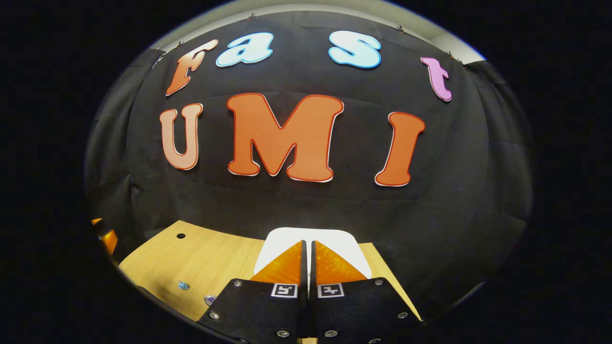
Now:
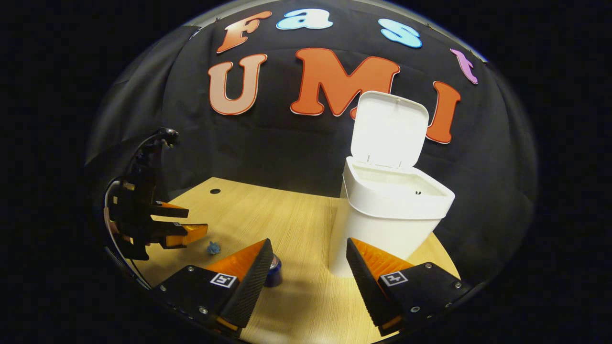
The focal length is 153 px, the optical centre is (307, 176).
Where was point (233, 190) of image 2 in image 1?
[196, 235]
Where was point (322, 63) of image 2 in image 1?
[253, 113]
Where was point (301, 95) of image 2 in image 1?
[236, 155]
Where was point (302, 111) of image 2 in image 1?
[240, 171]
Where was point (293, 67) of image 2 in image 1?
[226, 119]
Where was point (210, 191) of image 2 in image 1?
[177, 235]
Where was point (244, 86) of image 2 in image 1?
[187, 140]
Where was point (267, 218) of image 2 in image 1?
[225, 263]
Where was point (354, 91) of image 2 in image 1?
[288, 146]
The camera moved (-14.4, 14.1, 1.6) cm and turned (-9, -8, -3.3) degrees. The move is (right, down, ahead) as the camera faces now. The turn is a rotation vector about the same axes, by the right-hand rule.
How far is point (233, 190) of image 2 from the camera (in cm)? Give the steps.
Match in image 1: (196, 235)
Lens distortion: too large to triangulate
Estimated depth ≈ 68.2 cm
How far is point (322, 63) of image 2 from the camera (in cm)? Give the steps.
Match in image 1: (253, 113)
Lens distortion: too large to triangulate
Estimated depth ≈ 37.9 cm
